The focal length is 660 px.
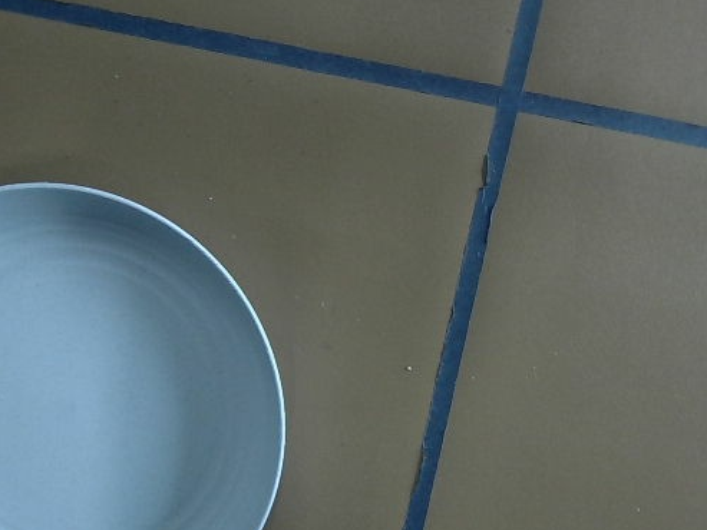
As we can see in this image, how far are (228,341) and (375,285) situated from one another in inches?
3.06

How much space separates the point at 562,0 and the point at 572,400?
0.196 metres

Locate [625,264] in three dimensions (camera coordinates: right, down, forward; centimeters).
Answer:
(13.5, 0.0, 33.0)

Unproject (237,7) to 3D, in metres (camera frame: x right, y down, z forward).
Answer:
(-0.057, -0.126, 0.325)

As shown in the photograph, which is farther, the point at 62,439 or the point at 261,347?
the point at 62,439

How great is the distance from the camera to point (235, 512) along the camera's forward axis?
0.327 metres

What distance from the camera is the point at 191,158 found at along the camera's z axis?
1.088 ft

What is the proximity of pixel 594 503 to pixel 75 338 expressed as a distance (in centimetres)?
27.8

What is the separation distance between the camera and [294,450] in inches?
13.47

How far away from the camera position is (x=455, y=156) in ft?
1.076

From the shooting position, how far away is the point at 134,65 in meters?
0.329

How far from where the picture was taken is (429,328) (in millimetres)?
335

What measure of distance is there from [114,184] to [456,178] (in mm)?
172

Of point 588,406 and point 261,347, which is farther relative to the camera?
point 588,406

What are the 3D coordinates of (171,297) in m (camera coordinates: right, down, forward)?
(-0.091, 0.016, 0.330)

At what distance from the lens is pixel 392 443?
34.0 centimetres

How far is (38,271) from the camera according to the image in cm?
33.0

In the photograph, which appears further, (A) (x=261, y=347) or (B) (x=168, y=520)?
(B) (x=168, y=520)

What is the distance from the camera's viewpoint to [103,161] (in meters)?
0.333
